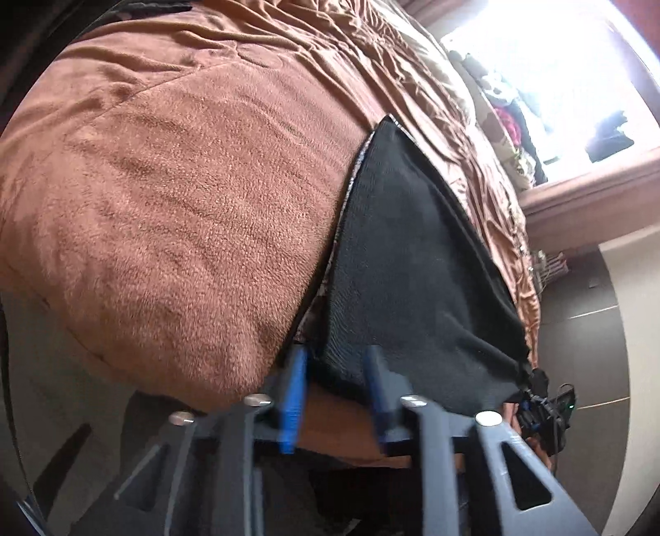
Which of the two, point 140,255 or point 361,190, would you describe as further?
point 361,190

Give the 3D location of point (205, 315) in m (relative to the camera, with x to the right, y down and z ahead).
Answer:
(-0.058, 0.014, 0.106)

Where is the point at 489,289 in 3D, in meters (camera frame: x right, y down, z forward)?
(0.225, 0.007, 0.312)

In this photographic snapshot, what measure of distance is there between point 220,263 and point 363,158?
180mm

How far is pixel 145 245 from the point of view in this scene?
93 millimetres

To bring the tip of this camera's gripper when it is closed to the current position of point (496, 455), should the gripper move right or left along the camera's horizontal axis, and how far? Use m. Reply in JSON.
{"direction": "right", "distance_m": 0.048}

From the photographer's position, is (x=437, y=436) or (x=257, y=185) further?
(x=257, y=185)

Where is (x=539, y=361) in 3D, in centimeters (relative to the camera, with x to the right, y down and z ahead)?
(151.3, 56.6, 132.7)

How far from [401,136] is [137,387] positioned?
0.37m

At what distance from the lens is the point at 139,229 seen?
0.302 ft

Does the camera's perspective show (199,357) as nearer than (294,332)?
Yes

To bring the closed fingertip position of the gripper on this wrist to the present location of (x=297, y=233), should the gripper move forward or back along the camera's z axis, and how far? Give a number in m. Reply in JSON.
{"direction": "forward", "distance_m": 0.026}

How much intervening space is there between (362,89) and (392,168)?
182 millimetres

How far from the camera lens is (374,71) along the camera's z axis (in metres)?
0.37

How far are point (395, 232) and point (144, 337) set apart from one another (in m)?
0.21

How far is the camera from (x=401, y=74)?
1.390ft

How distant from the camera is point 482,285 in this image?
31.0cm

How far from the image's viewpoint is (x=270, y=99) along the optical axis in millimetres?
173

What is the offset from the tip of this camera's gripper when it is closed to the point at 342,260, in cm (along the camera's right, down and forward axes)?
(0.7, -5.1, 3.8)

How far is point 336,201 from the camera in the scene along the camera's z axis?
19.2cm

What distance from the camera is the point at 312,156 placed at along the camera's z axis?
188 millimetres

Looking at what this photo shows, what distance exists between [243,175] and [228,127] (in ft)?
0.14

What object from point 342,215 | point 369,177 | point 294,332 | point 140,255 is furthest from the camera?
point 369,177

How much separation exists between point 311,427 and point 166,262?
12.3 centimetres

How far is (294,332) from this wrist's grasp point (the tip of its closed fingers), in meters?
0.02

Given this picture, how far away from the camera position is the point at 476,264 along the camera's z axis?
30.7 centimetres

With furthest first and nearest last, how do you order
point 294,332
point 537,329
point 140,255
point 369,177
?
point 537,329 > point 369,177 > point 294,332 > point 140,255
